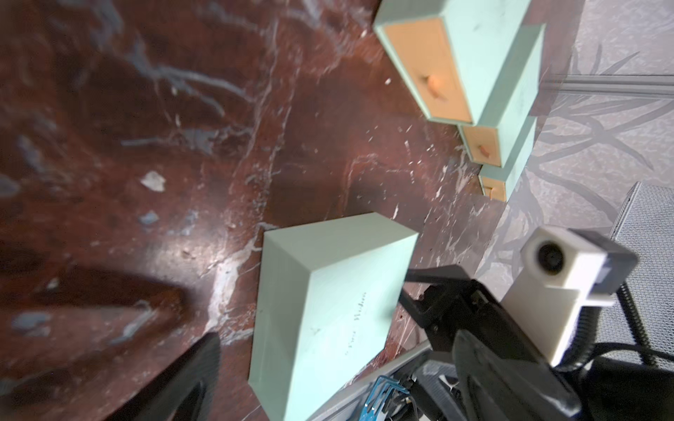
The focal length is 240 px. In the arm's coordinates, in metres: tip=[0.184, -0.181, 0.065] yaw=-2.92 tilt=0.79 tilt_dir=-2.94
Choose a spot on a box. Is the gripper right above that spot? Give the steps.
Box: pixel (320, 309)
Going straight down, the gripper lands at: (316, 323)
Error right in the picture ≈ 0.003 m
Error up in the picture ≈ 0.005 m
Picture right, in the arm's axes = (cos(yaw), sin(yaw)) = (cos(-2.92), sin(-2.92)) = (-0.976, -0.220)
Picture up, in the arm's axes = (-sin(yaw), cos(yaw)) = (0.220, -0.976)
Move = error right × picture right + error up × picture up = 0.003 × (-0.976, -0.220) + 0.005 × (0.220, -0.976) = (-0.002, -0.006) m
Goal = tip + move = (0.184, -0.181) + (-0.002, -0.006) = (0.182, -0.187) m
Distance to move = √((-0.002)² + (-0.006)²) = 0.006 m
Lined up (within 0.02 m)? 0.006 < 0.02, so yes
